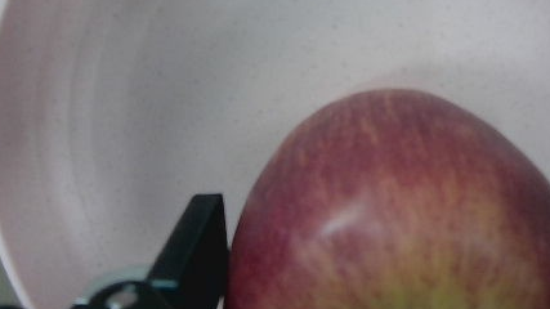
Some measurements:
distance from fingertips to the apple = 0.056 metres
